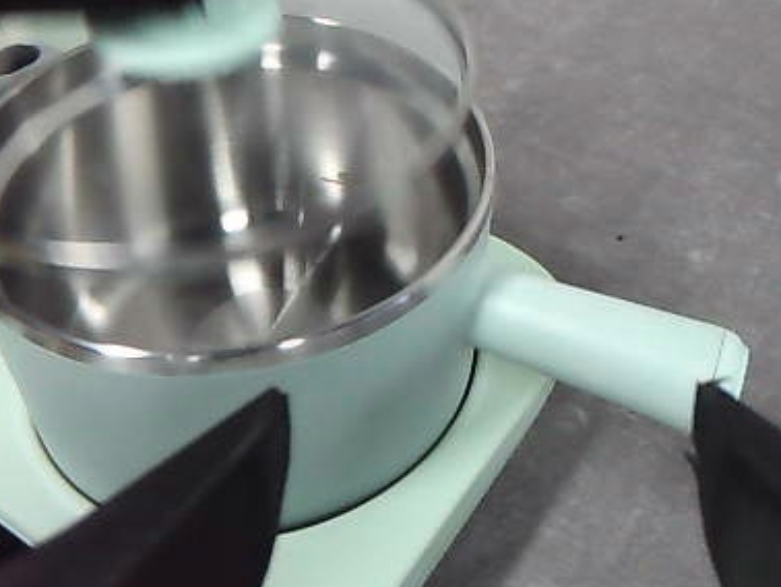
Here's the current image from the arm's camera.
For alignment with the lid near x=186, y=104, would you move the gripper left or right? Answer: left
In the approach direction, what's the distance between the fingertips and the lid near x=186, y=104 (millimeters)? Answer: around 186mm
